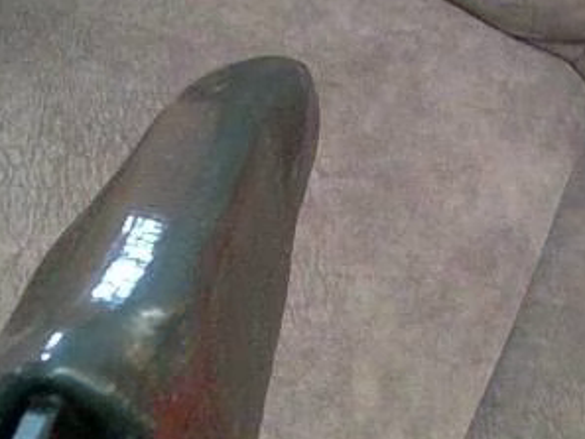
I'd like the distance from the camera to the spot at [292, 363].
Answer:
352 mm
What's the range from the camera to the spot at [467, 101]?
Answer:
442 mm
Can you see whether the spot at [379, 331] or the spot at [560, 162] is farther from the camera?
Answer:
The spot at [560, 162]
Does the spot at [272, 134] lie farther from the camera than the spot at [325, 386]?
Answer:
No
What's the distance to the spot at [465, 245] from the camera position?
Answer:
403 mm
